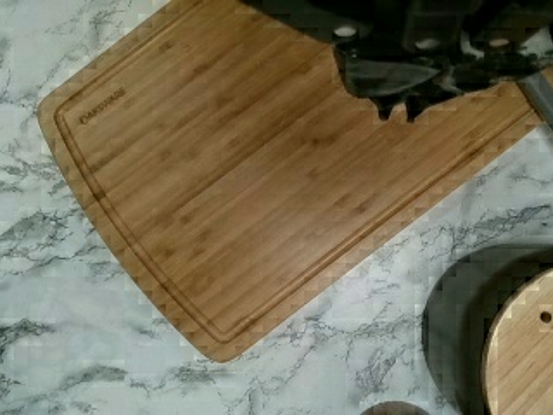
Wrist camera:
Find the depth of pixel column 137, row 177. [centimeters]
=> 48.6 cm
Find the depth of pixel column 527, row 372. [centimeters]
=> 31.5 cm
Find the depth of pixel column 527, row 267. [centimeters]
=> 33.4 cm
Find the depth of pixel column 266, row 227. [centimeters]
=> 47.4 cm
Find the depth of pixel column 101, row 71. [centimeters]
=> 50.1 cm
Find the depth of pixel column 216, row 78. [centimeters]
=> 48.5 cm
